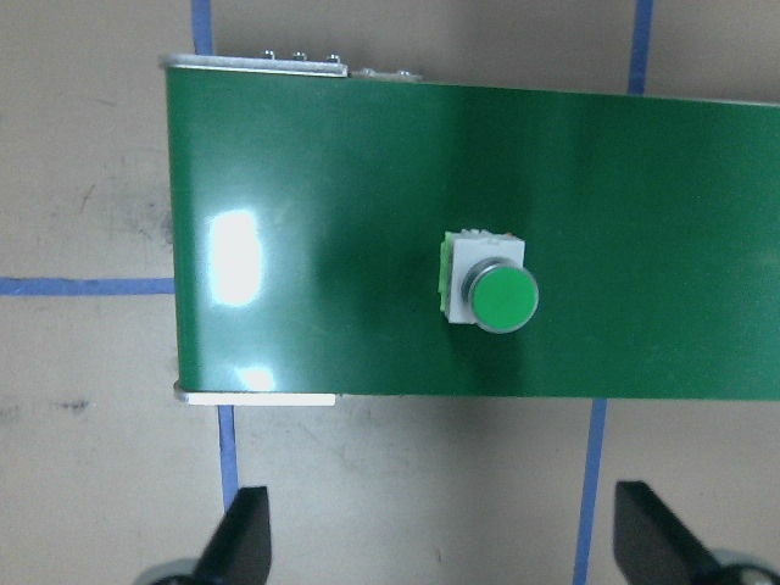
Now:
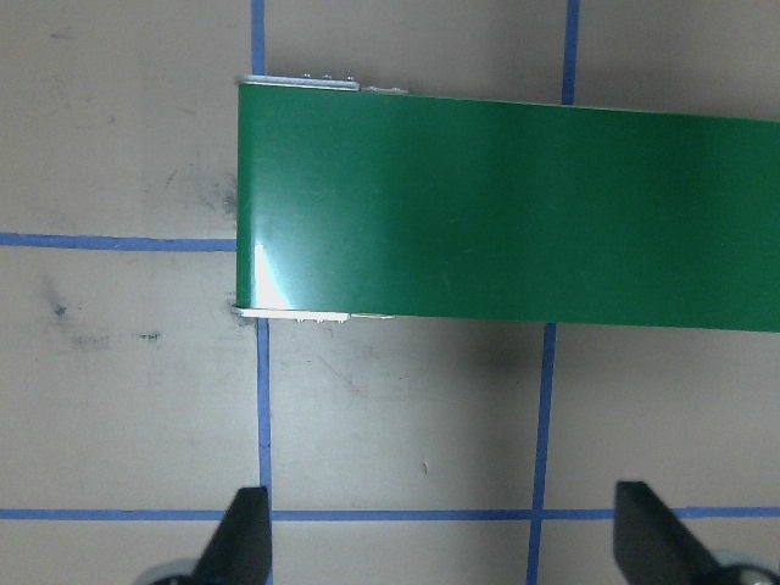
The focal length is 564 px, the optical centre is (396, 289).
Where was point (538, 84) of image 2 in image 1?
[593, 60]
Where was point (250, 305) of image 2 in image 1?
[198, 386]
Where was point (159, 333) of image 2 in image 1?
[86, 401]
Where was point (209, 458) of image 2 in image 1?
[162, 553]
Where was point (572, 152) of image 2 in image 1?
[655, 164]
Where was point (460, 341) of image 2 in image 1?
[484, 401]
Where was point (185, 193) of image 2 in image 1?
[109, 216]
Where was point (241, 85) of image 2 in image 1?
[170, 70]
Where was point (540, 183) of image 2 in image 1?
[609, 208]
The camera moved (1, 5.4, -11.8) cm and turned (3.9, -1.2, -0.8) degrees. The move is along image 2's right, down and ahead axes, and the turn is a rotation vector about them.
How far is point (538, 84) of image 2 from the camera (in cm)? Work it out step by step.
Same point in image 1: (593, 60)
Lens distortion: small
Corrected for the turn = (593, 60) rotated by (-3.9, 1.2, 0.8) degrees = (604, 105)
Parallax in x = 604 - 538 = 66 px
Pixels from centre = 604 - 396 = 208 px
Depth = (focal length * move right - pixels from centre * move ahead) / parallax = (564 * 1 - 208 * (-11.8)) / 66 = (564 - (-2454.4)) / 66 = 3018.4 / 66 = 45.7 cm
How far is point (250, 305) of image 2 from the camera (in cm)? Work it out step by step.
Same point in image 1: (198, 386)
Lens distortion: small
Corrected for the turn = (198, 386) rotated by (-3.9, 1.2, 0.8) degrees = (207, 422)
Parallax in y = 422 - 305 = 117 px
Pixels from centre = 422 - 289 = 133 px
Depth = (focal length * move down - pixels from centre * move ahead) / parallax = (564 * 5.4 - 133 * (-11.8)) / 117 = (3045.6 - (-1569.4)) / 117 = 4615 / 117 = 39.4 cm
